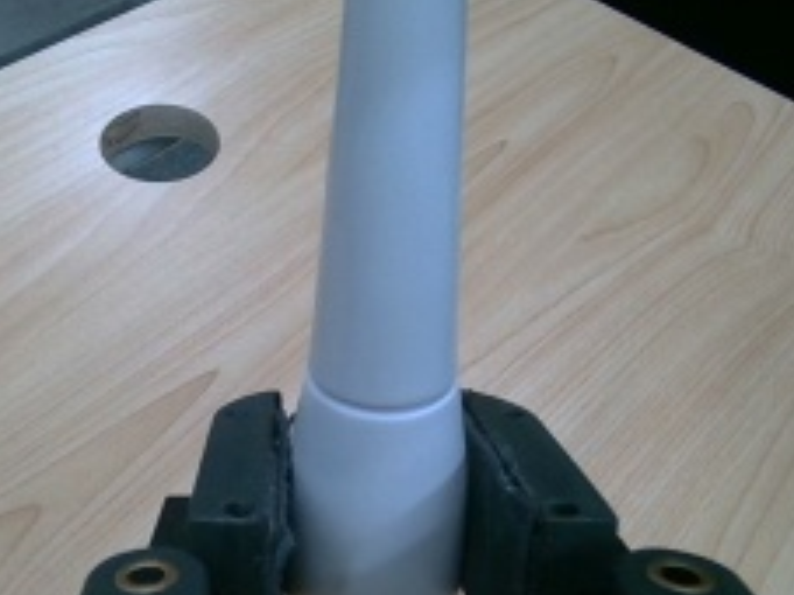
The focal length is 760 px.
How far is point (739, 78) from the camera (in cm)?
37.0
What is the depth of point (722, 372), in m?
0.270
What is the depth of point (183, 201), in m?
0.298
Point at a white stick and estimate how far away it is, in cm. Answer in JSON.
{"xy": [379, 442], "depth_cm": 8.8}
